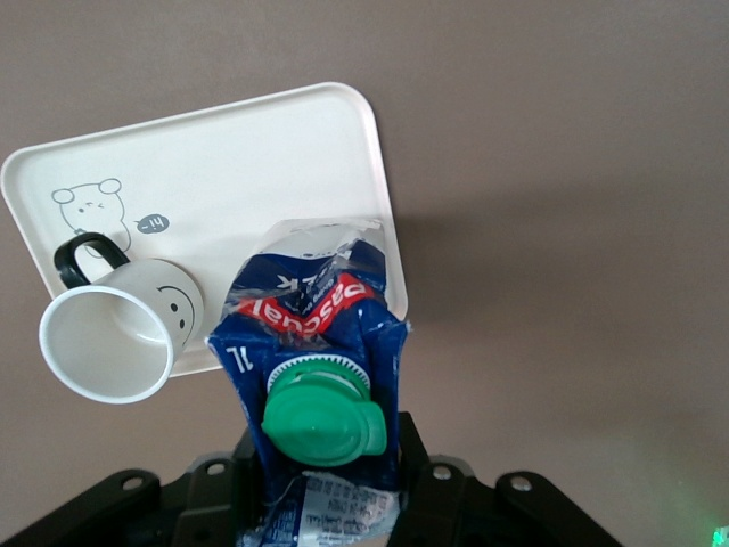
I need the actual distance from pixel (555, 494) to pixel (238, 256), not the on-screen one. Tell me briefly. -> Around 12.9 inches.
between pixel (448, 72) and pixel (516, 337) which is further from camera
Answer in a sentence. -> I'd go with pixel (516, 337).
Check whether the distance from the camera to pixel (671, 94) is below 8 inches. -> No.
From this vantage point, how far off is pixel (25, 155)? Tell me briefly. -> About 13.8 inches from the camera.
